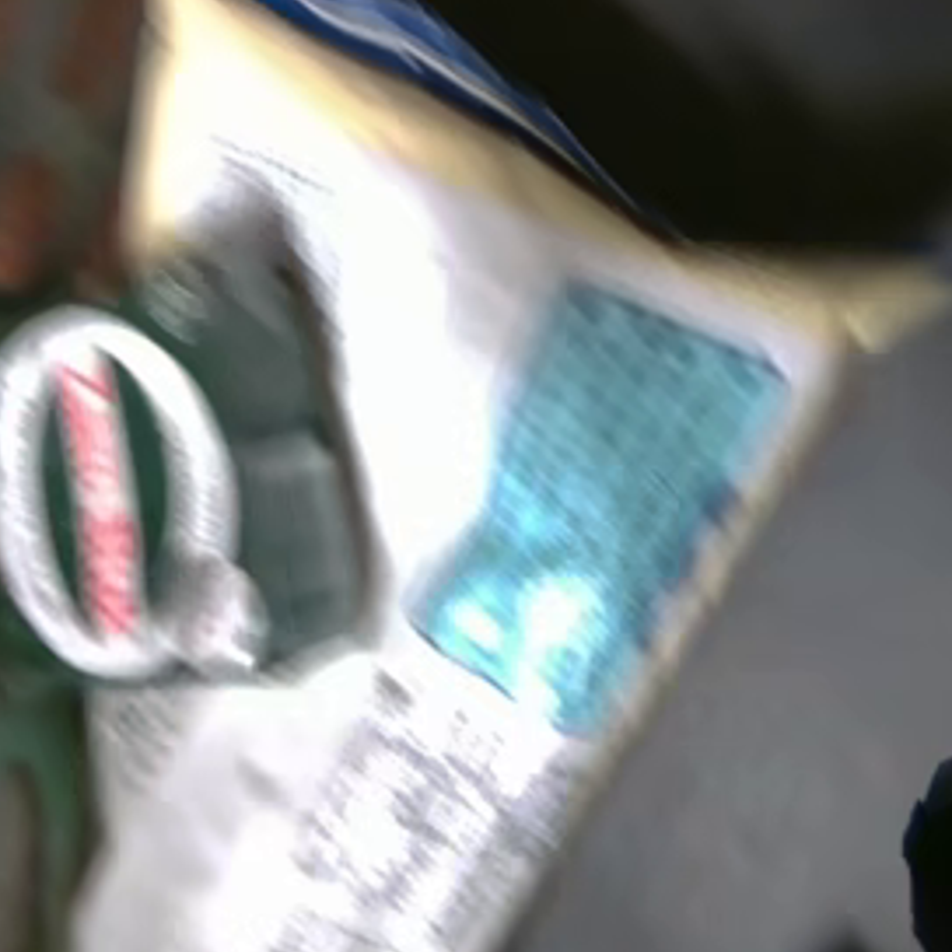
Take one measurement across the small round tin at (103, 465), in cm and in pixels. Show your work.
Physical span ≈ 6.0 cm
Edge pixels: (74, 305), (142, 677)
Apparent span = √((142 - 74)² + (677 - 305)²) = 378 px
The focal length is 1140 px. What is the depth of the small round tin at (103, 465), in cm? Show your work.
Depth = focal length · physical span / apparent span = 1140 · 6.0 / 378 = 18.1 cm
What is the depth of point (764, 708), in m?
0.18
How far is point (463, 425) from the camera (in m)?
0.16
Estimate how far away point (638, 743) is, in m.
0.20
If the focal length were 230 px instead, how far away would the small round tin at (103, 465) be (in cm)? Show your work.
Depth = focal length · physical span / apparent span = 230 · 6.0 / 378 = 3.7 cm
